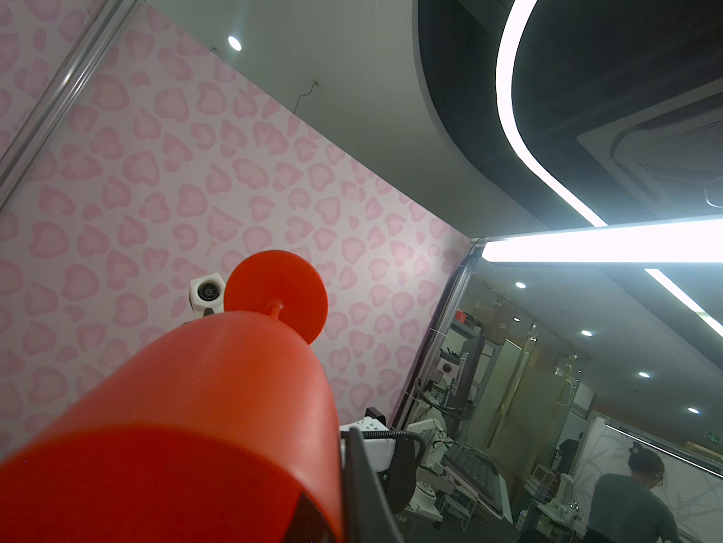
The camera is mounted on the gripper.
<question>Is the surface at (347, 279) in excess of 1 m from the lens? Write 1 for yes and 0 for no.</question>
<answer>0</answer>
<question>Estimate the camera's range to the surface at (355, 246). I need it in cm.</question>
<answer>The surface at (355, 246) sits about 83.1 cm away.</answer>
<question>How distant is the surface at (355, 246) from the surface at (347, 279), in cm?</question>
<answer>Roughly 8.6 cm in a straight line.</answer>
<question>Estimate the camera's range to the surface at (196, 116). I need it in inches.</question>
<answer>Depth: 26.6 in.</answer>
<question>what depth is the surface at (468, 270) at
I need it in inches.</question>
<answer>I'd estimate 35.7 in.</answer>
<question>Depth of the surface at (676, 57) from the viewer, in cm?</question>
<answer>It's 150.5 cm away.</answer>
